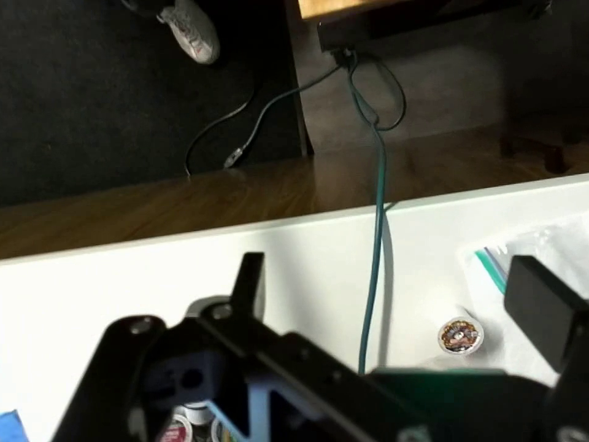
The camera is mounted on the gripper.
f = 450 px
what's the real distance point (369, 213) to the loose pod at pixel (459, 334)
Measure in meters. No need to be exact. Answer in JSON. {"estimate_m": 0.17}
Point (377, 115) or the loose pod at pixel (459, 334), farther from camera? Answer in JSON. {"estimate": "point (377, 115)"}
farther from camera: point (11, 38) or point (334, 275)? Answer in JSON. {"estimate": "point (11, 38)"}
